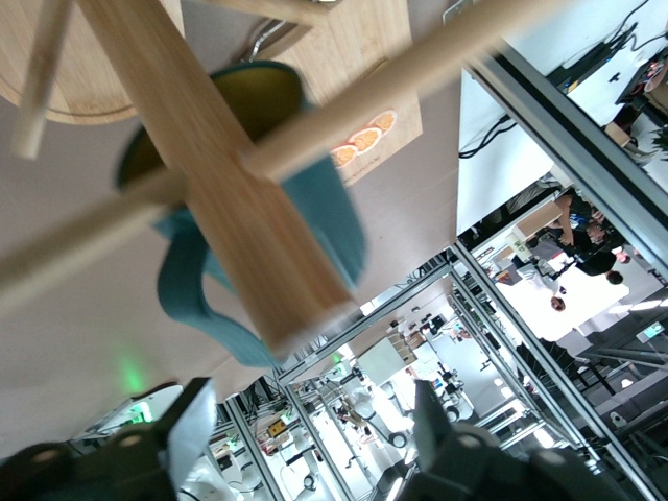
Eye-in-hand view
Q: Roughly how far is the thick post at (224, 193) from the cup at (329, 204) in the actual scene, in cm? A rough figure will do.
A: 5 centimetres
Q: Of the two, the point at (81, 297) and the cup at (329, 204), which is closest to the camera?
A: the cup at (329, 204)
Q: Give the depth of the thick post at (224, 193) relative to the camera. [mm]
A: 99 millimetres
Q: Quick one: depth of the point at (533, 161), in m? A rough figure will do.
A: 1.31 metres
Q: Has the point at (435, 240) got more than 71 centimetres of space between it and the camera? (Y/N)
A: Y
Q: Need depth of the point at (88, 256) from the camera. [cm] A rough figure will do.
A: 9 centimetres
